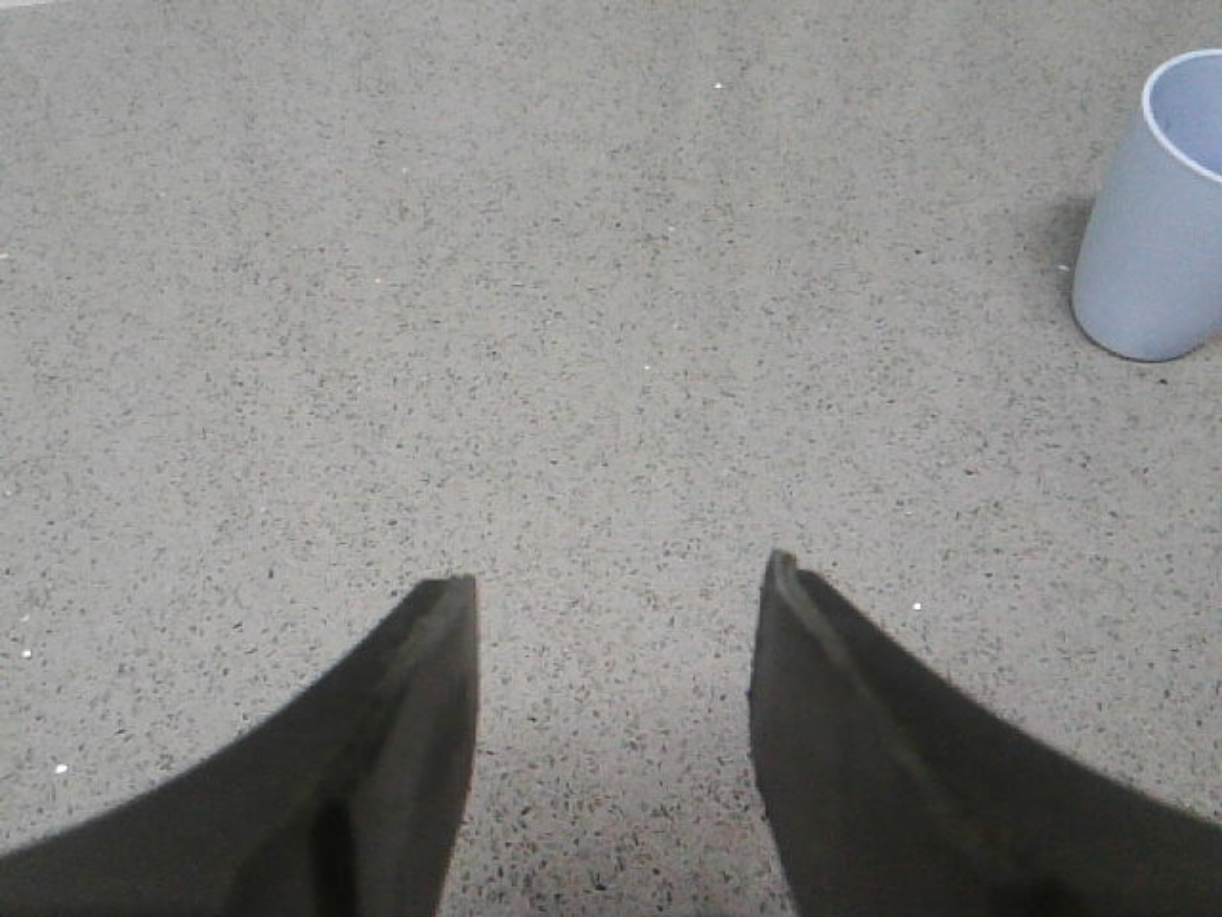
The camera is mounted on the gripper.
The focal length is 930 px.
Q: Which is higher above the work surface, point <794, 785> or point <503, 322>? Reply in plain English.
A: Point <794, 785> is higher.
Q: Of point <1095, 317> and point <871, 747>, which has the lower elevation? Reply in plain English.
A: Point <1095, 317> is lower.
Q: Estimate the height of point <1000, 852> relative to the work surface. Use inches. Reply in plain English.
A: Its height is 10.1 in.
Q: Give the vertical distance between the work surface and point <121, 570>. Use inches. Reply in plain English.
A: It's 0.0 in up.
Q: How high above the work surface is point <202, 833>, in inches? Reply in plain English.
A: It's 10.1 in up.
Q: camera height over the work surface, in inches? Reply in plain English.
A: The camera is at 12.8 in.
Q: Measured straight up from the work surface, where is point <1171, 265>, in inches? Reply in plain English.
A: It's 2.4 in up.
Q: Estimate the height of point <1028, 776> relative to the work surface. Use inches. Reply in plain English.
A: It's 9.8 in up.
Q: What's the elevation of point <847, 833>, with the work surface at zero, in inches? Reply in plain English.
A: It's 9.1 in up.
